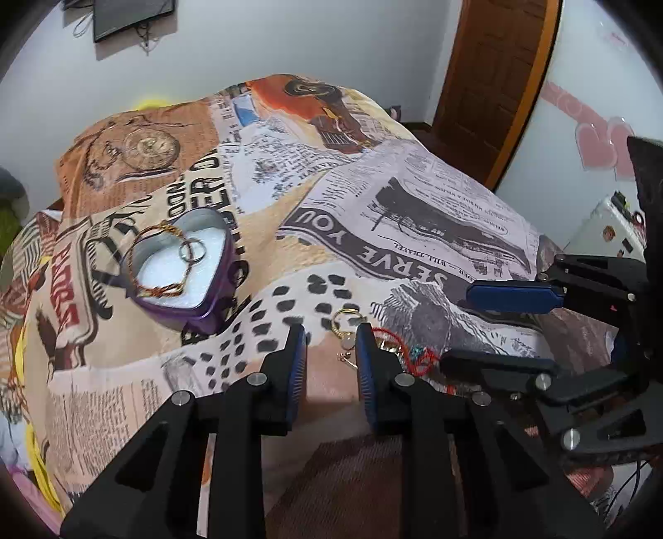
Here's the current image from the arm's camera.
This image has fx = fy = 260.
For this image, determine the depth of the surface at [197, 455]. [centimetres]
Approx. 5.3 cm
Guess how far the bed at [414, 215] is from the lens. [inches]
Approx. 9.1 in
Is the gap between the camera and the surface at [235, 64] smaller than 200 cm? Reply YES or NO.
YES
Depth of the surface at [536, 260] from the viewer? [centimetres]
Approx. 20.5 cm
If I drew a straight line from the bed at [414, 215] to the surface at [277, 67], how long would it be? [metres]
Approx. 1.363 m
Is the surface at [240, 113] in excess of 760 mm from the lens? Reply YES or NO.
NO
